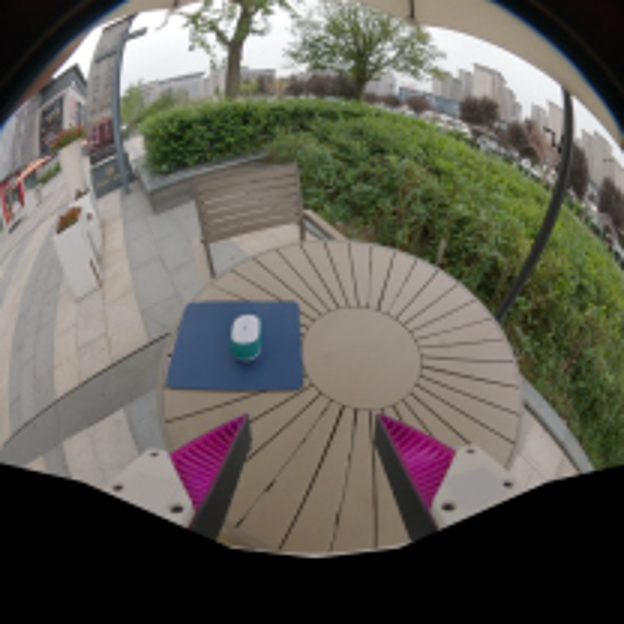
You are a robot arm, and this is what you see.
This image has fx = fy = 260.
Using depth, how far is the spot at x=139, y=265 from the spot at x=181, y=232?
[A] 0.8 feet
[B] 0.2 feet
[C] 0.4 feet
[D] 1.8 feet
D
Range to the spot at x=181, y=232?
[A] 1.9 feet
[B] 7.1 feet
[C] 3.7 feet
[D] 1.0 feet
B
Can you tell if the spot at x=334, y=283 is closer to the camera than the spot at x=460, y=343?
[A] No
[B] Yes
A
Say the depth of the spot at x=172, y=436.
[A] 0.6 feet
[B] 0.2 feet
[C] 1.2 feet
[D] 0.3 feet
C
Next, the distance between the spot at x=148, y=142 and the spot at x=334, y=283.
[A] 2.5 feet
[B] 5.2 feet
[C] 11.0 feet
C
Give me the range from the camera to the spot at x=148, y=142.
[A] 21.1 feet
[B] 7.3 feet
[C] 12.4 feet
B
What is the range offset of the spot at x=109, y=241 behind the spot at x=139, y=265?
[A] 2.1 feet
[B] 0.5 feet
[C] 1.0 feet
C
